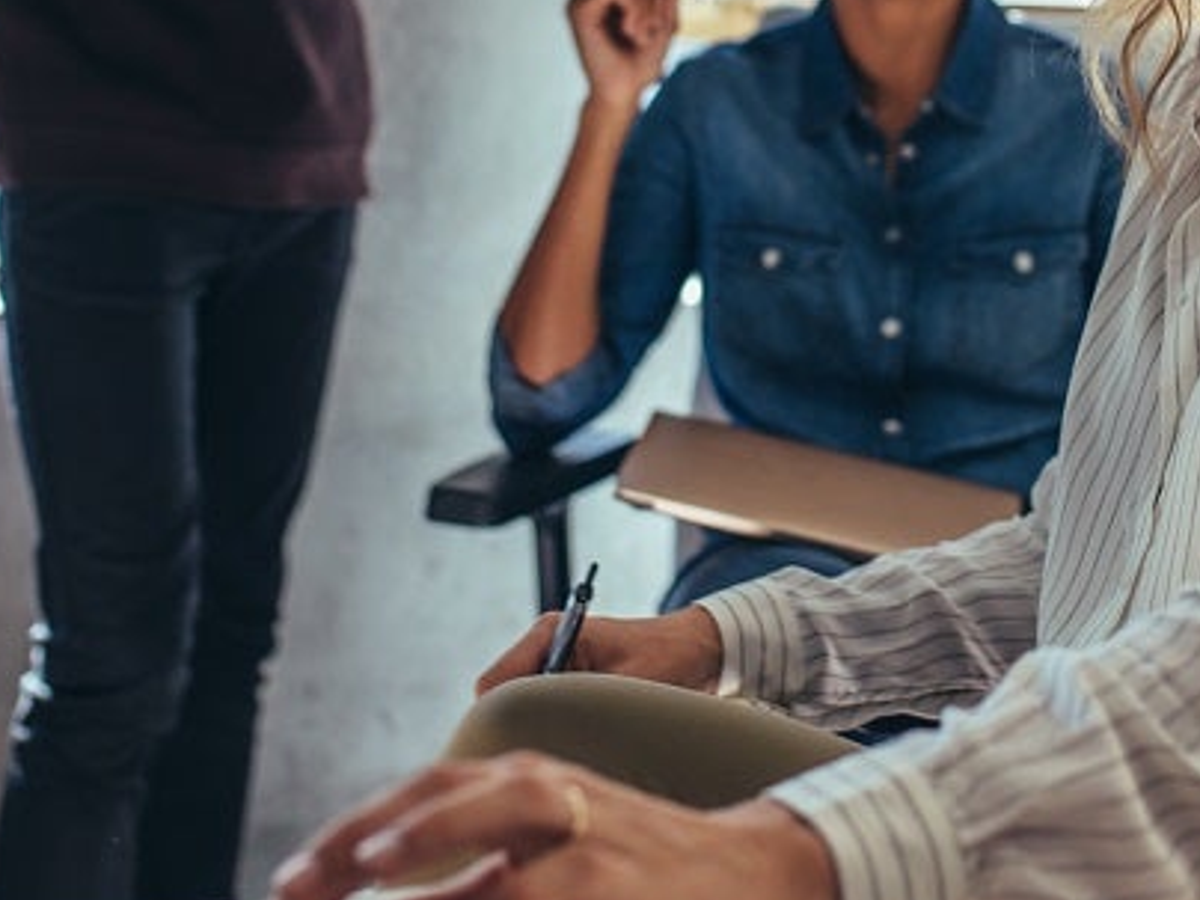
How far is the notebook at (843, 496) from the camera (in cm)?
203.5
